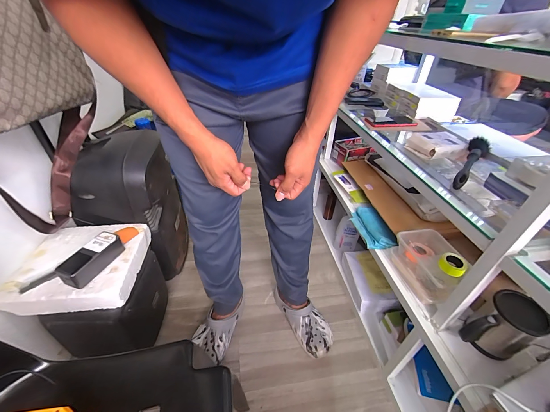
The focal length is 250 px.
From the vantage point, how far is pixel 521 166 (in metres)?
0.524

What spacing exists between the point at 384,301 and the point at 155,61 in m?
0.904

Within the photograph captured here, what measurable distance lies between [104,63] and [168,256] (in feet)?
2.113

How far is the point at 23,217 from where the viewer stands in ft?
1.933

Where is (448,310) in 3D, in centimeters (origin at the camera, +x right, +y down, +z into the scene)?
(36.3, 22.0, 52.2)

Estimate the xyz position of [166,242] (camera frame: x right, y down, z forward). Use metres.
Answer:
(-0.363, 0.121, 0.829)

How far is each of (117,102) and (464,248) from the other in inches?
56.48

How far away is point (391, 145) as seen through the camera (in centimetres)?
121.6

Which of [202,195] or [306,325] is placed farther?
[306,325]

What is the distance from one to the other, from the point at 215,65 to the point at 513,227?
1.741ft

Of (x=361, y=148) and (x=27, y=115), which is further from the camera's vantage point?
(x=361, y=148)

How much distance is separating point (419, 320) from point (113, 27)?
0.751 metres

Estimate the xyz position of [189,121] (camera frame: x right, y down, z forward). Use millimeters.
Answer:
(-139, -137, 404)

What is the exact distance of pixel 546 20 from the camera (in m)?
0.478

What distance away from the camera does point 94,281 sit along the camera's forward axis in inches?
22.27

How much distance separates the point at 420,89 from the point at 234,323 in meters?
1.139

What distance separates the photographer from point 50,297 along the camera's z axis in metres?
0.530

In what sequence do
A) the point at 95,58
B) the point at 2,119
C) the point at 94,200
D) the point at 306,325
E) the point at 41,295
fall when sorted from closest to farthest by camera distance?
the point at 95,58 < the point at 2,119 < the point at 41,295 < the point at 94,200 < the point at 306,325

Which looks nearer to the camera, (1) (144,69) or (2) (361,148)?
(1) (144,69)

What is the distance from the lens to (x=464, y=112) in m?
1.084

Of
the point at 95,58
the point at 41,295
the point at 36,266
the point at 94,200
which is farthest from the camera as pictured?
the point at 94,200

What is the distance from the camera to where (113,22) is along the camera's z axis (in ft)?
1.023

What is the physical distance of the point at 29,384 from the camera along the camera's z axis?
0.342m
